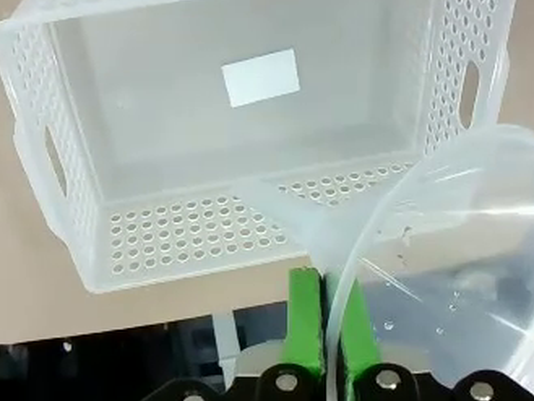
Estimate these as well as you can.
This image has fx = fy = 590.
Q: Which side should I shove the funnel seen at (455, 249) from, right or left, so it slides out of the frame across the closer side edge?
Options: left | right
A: left
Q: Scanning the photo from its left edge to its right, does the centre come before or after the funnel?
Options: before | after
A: before
